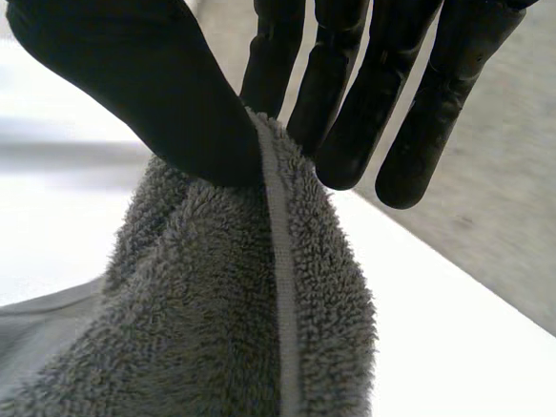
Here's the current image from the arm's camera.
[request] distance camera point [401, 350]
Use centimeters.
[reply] That's 44.1 centimeters.
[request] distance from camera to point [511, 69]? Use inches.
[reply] Close to 22.1 inches.
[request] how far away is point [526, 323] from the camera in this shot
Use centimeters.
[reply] I'd say 58.7 centimeters.
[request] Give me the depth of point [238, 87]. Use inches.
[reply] Point [238, 87] sits about 35.1 inches away.
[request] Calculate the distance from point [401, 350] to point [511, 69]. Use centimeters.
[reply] approx 45.5 centimeters
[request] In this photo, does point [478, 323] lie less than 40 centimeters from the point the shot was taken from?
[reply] No.
